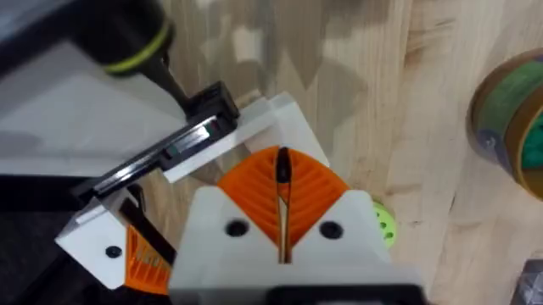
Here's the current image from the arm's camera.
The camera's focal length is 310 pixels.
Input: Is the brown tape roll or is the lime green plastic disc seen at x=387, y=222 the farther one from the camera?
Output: The lime green plastic disc
